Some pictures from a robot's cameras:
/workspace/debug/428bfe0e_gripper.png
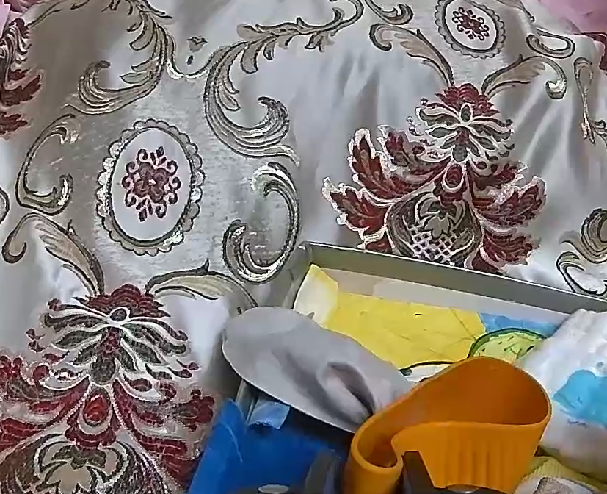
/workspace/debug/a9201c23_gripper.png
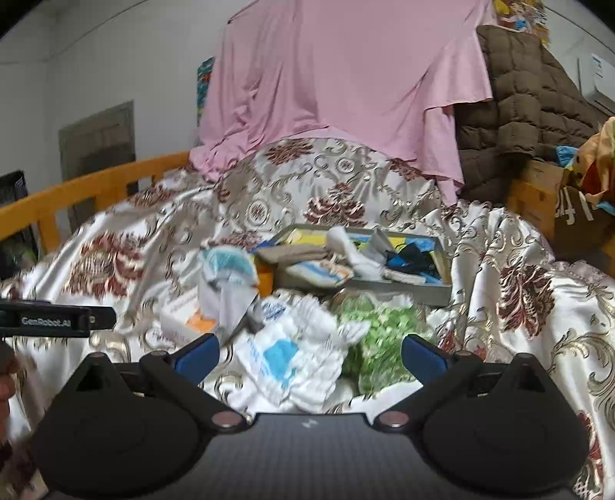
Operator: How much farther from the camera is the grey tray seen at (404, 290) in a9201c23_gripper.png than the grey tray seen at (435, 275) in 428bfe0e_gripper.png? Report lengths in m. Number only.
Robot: 0.08
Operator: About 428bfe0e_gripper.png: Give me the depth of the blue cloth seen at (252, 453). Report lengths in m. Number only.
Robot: 0.20
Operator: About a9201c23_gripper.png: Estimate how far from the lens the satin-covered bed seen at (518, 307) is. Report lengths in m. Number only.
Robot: 0.35
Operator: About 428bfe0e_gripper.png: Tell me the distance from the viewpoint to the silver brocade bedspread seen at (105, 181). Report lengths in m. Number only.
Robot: 0.31
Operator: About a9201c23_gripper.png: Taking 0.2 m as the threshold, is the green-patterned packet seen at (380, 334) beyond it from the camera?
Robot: yes
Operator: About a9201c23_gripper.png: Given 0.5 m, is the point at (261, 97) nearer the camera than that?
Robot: no
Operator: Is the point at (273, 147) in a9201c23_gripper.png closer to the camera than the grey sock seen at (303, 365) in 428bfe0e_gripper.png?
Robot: no
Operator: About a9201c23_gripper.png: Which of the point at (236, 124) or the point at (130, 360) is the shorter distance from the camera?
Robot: point at (130, 360)
